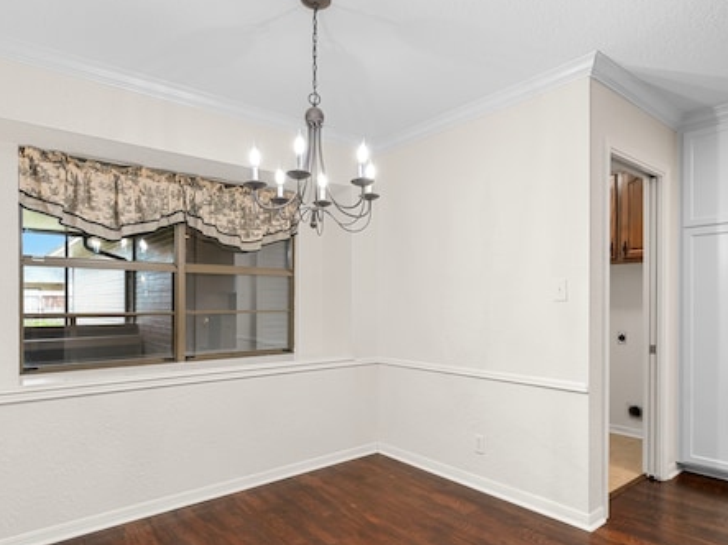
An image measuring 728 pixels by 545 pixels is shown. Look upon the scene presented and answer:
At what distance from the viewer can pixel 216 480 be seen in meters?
3.33

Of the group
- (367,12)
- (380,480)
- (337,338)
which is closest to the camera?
(367,12)

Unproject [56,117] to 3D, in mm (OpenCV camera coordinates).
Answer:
(-1702, -854, 2876)

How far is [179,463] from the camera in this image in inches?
126

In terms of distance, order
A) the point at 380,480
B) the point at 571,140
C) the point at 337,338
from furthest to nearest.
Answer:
the point at 337,338 → the point at 380,480 → the point at 571,140

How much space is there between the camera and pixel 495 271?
3.33 m

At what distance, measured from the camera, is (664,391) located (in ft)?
11.3

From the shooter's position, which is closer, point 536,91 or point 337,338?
point 536,91

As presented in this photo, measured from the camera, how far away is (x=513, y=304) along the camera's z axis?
3.19 meters

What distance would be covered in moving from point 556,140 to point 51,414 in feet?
10.9

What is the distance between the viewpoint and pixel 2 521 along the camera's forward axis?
261cm

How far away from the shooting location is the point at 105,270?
3438mm

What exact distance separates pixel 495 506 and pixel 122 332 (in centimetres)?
280

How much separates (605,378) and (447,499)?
129 centimetres

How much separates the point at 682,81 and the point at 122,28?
321 cm

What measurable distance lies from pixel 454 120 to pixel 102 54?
224cm

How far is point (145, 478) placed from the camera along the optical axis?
10.0 ft

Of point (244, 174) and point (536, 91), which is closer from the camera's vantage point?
point (536, 91)

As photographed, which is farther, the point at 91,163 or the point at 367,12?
the point at 91,163

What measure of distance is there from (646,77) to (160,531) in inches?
157

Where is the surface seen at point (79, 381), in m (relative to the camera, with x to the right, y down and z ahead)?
(-1.66, 0.65, 2.94)

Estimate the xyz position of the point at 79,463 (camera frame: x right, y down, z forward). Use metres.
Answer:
(-1.63, 1.11, 2.84)

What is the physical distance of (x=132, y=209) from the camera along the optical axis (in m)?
3.36
